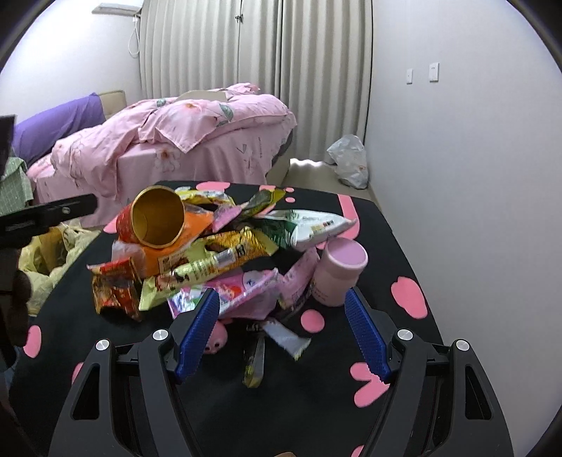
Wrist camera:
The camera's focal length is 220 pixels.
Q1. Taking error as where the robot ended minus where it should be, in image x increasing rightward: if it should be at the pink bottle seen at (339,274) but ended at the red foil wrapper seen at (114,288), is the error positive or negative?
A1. Negative.

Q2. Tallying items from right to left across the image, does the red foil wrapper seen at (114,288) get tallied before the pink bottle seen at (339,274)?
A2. No.

